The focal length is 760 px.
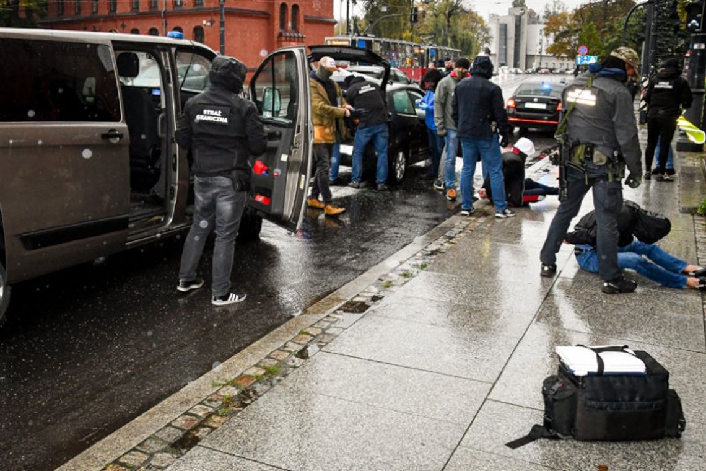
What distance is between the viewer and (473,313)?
589 cm

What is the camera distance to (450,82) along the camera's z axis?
415 inches

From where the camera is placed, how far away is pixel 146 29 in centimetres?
6500

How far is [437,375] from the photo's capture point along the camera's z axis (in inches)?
183

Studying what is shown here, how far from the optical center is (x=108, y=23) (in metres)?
68.3

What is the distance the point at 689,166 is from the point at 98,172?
11703 mm

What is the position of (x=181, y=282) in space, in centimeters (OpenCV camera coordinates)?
(-145, 40, 640)

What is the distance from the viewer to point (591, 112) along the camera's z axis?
6.26m

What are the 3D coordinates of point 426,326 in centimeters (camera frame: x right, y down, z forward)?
(54, 67, 558)

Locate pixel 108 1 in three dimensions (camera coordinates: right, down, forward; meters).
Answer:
(-22.09, -21.08, 68.31)

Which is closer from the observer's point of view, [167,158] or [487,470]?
[487,470]

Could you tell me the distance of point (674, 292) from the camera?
21.0 ft

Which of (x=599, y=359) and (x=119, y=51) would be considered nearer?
(x=599, y=359)

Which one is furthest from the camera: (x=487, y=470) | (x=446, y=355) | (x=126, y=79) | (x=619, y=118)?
(x=126, y=79)

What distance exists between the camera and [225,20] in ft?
191

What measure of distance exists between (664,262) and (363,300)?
8.76 feet

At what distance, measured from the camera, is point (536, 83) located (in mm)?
21188

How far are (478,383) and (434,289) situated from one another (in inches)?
80.0

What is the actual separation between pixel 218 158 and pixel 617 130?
126 inches

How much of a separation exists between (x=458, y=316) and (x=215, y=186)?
2.16 m

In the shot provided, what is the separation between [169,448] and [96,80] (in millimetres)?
3259

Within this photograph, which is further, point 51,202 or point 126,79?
point 126,79

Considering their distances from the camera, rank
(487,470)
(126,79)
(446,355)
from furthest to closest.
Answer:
(126,79) > (446,355) > (487,470)
